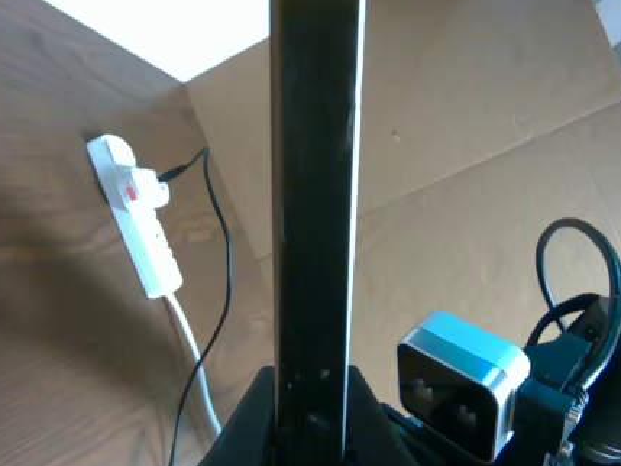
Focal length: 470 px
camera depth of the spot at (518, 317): 35.5 in
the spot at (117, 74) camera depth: 28.8 in
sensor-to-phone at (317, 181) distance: 2.3 in
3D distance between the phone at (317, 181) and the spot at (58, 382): 16.3 in
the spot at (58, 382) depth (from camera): 15.4 in
